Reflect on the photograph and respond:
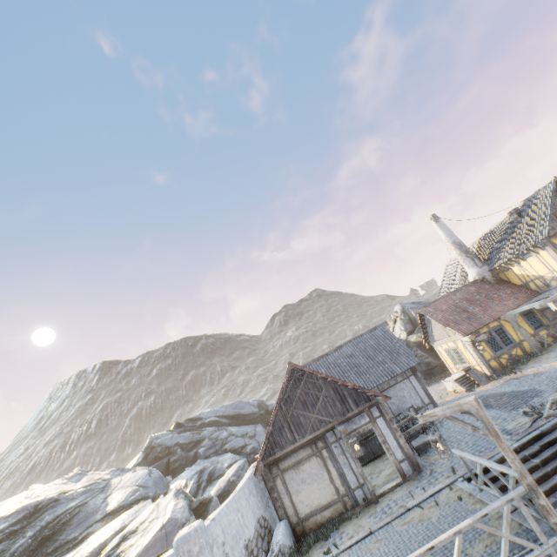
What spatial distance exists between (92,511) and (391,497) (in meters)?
17.5

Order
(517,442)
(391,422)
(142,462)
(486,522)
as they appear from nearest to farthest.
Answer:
(486,522) → (517,442) → (391,422) → (142,462)

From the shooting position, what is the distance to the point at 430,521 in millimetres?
8242

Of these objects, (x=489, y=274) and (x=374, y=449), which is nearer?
(x=374, y=449)

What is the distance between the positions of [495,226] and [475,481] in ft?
70.3

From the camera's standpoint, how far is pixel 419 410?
54.6 feet

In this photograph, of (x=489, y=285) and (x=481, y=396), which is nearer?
(x=481, y=396)

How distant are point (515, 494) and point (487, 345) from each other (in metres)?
15.0

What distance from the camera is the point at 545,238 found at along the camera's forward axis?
685 inches

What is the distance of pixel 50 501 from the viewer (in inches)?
675

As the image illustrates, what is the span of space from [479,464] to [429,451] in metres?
5.56

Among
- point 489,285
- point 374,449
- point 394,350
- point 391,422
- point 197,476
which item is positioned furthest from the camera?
point 489,285

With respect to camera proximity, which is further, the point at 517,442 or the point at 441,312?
the point at 441,312

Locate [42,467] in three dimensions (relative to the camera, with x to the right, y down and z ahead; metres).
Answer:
(-65.54, 52.51, 77.25)

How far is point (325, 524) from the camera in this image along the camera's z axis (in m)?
10.5

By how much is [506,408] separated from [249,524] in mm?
12088

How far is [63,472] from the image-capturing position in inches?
2899

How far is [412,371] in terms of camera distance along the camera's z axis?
17469mm

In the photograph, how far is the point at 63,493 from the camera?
1822 cm

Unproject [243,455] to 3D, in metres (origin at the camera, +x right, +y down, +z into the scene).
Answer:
(-3.01, 15.11, 23.77)

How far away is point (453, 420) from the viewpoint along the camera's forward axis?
689 cm

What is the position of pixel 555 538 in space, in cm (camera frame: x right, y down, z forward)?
(563, 527, 565)

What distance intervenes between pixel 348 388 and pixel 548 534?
6.77 metres
